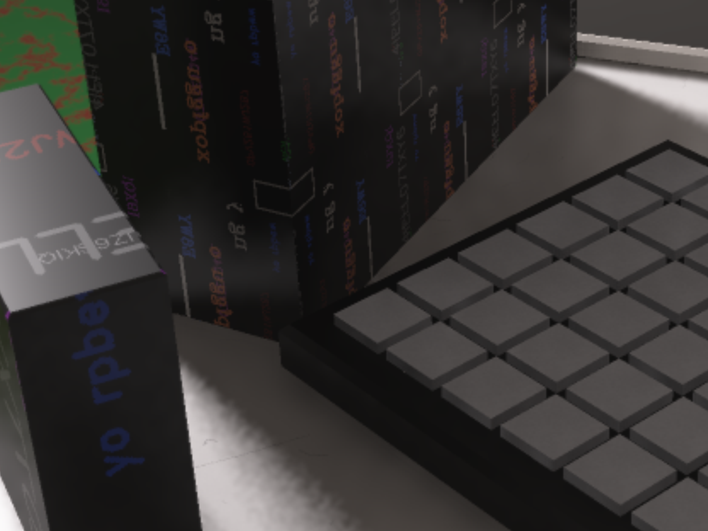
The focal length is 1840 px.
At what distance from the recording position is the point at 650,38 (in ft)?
1.817

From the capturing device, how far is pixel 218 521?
39.0 cm

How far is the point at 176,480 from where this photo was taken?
0.354m

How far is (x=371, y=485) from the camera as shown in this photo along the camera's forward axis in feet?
1.302

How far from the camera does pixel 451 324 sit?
0.421 m

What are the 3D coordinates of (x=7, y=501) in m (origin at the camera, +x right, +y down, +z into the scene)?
(-0.076, 0.051, 0.400)

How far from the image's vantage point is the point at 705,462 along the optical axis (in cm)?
37.4

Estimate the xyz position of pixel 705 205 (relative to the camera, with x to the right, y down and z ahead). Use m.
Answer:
(0.087, -0.015, 0.454)

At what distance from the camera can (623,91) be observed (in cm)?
54.4

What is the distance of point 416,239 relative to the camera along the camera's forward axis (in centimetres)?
48.1

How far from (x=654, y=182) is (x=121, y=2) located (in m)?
0.143

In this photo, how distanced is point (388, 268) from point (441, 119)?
42 millimetres

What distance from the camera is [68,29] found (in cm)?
237.0

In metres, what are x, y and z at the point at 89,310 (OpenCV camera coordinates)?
(-0.047, 0.008, 0.327)
